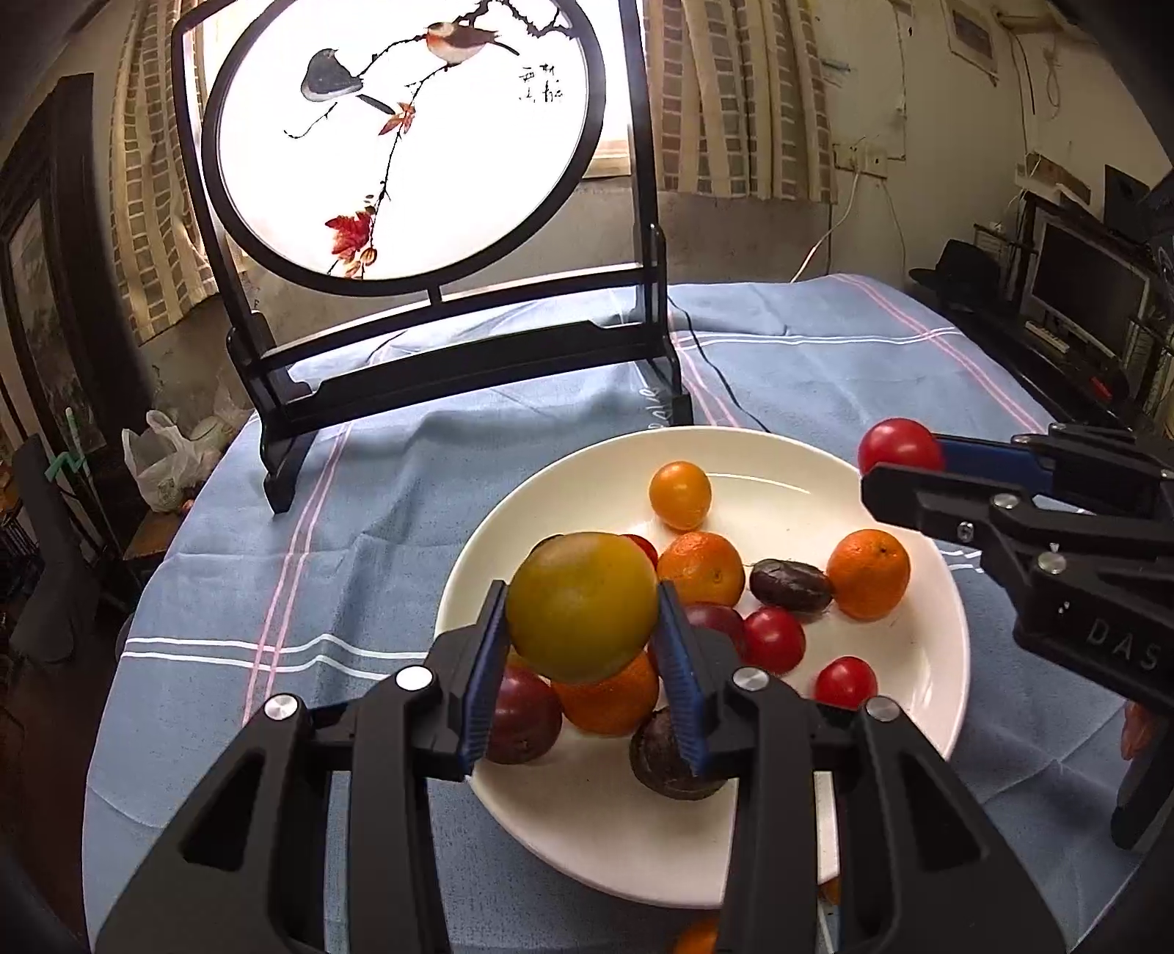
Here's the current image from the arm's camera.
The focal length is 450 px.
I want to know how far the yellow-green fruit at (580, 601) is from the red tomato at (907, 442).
Looks like 4.2 inches.
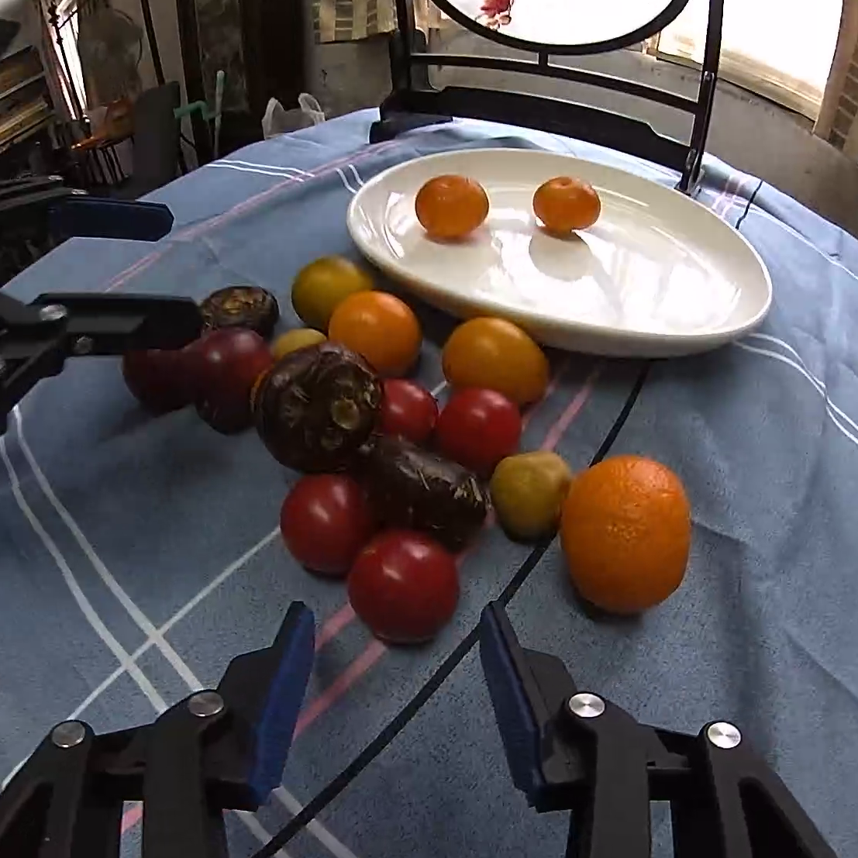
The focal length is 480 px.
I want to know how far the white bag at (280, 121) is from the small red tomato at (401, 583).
Looks like 56.8 inches.
